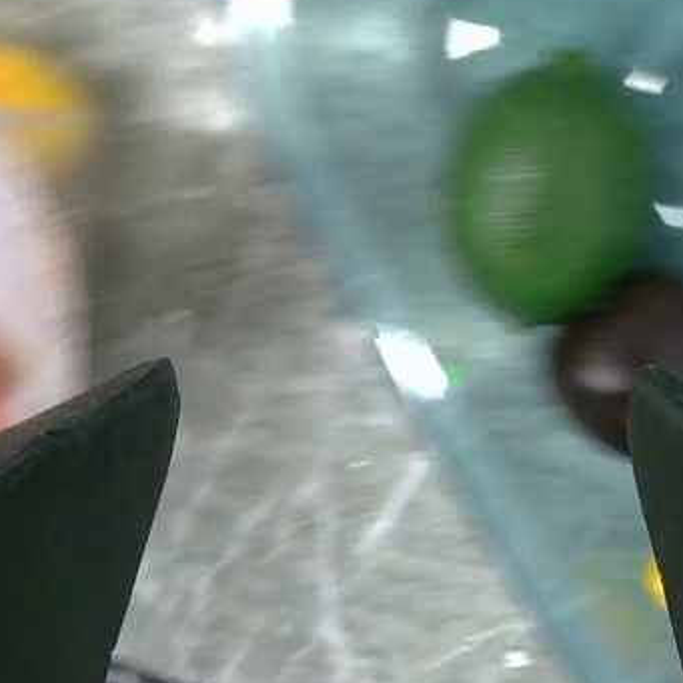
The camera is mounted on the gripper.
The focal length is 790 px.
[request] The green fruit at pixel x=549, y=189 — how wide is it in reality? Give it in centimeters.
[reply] Approx. 6.4 cm.
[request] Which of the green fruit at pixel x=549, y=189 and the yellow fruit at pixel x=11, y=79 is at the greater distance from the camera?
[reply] The yellow fruit.
